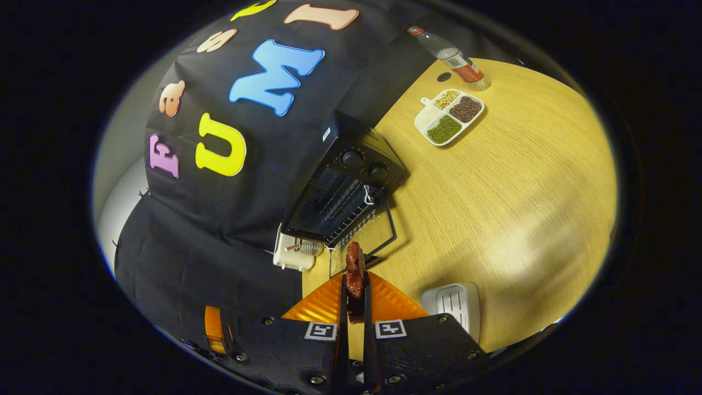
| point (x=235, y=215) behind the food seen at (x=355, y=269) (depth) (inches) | 29.6 |
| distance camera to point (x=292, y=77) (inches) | 17.6 |
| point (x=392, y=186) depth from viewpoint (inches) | 15.5 |
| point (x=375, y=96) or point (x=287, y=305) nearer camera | point (x=375, y=96) |
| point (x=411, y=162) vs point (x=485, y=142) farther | point (x=411, y=162) |
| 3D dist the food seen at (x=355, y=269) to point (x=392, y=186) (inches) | 12.1 |
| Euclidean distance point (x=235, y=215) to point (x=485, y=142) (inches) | 44.8 |
